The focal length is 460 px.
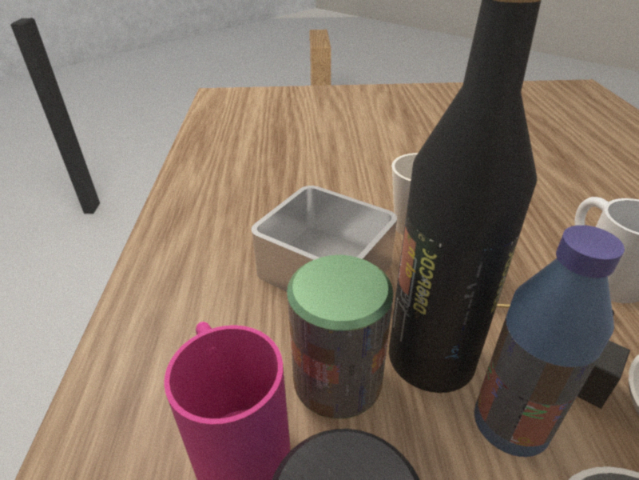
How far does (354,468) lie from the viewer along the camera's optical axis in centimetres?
21.9

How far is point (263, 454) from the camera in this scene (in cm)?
28.5

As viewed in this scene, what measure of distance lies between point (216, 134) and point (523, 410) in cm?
62.6

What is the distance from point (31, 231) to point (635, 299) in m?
1.847

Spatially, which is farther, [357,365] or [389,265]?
[389,265]

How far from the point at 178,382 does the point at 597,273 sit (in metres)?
0.251

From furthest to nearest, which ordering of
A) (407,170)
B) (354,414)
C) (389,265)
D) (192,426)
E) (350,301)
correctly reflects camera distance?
(407,170)
(389,265)
(354,414)
(350,301)
(192,426)

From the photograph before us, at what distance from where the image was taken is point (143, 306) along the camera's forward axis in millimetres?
456

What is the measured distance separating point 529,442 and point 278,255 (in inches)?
10.14

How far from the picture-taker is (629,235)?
16.33 inches

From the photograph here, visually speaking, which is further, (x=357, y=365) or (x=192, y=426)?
(x=357, y=365)

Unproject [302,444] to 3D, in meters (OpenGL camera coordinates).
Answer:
(-0.009, -0.102, -0.230)

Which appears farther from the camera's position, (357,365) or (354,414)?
(354,414)

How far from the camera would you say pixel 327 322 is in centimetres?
29.3

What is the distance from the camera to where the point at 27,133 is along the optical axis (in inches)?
92.99

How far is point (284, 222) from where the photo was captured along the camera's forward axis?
19.79 inches

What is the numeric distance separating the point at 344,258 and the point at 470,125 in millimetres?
133

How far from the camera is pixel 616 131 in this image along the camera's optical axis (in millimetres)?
765

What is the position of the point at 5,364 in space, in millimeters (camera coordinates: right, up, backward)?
(-834, -330, -1221)

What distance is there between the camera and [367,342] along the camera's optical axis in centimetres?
30.6

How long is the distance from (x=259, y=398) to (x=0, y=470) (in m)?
0.995

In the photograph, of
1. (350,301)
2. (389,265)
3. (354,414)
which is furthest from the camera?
(389,265)

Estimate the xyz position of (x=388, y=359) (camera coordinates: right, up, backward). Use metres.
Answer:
(0.061, -0.105, -0.403)
